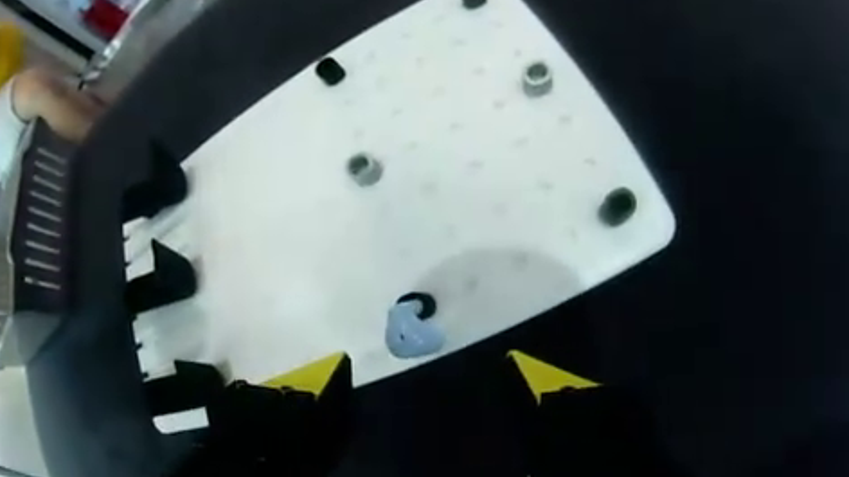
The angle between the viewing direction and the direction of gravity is 21°.
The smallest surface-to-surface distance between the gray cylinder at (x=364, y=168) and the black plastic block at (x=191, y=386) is 112 millimeters.
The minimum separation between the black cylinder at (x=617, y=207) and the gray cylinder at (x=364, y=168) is 86 millimeters.
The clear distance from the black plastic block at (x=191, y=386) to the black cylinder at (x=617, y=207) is 180 millimeters.
